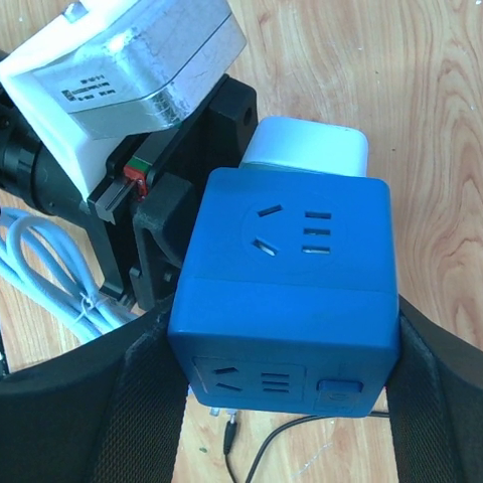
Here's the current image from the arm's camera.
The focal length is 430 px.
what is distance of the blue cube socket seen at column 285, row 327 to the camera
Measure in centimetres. 10.8 cm
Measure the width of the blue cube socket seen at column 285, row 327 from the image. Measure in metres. 0.057 m
